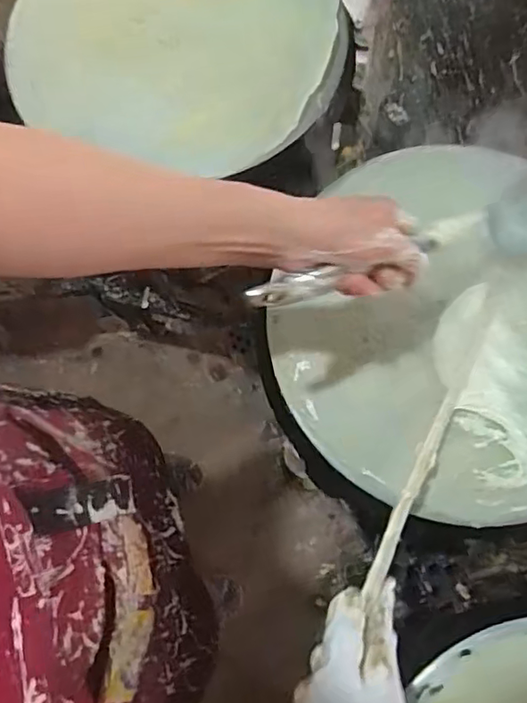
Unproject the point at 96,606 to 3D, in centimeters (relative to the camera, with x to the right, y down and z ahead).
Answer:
(-12.3, 18.8, 43.6)

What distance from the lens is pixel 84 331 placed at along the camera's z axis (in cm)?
142.2

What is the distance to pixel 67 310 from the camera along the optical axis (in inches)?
55.65

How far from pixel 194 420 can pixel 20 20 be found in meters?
0.904

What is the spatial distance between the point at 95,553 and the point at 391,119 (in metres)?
0.806

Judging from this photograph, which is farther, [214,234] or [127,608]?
[127,608]

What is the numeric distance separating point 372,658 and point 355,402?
0.214m

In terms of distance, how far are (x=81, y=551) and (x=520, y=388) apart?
0.411 m

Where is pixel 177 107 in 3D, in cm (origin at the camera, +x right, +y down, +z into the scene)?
(-9.7, -27.6, 64.7)

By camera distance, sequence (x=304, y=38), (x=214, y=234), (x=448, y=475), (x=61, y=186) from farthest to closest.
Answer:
(x=304, y=38), (x=448, y=475), (x=214, y=234), (x=61, y=186)

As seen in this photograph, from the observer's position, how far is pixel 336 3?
25.50 inches

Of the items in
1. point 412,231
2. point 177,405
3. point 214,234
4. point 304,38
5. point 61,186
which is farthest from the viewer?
point 177,405

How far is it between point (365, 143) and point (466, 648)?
567 millimetres

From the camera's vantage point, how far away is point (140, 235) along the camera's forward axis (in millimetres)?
362

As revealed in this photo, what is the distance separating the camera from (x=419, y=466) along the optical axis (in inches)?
19.19

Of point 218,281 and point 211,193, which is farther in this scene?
point 218,281

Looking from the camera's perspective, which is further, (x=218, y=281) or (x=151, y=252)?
(x=218, y=281)

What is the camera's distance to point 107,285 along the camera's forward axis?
1.131 m

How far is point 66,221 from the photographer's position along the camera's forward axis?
0.340m

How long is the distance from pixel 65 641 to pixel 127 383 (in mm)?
1026

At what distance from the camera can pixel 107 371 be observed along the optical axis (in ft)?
4.627

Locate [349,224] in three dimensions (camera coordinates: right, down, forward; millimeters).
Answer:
(59, -86, 386)

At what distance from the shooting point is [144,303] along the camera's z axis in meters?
1.109
